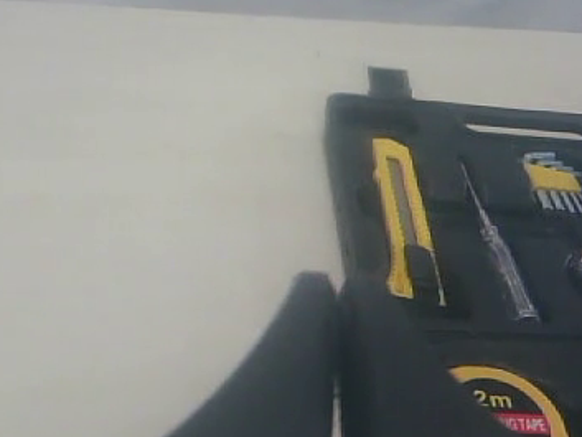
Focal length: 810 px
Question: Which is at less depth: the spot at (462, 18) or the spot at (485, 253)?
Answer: spot at (485, 253)

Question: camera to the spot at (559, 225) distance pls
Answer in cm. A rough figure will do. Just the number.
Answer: 45

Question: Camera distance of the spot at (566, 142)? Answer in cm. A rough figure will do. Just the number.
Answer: 53

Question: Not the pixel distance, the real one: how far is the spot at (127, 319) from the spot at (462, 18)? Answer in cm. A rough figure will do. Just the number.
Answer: 80

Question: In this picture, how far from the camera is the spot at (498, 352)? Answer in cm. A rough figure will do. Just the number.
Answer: 36

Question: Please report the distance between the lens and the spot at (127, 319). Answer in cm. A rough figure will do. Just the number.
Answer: 38

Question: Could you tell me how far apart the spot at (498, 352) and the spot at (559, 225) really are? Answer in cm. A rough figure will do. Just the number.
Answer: 12

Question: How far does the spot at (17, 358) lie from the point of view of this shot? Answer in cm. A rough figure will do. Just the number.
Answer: 36

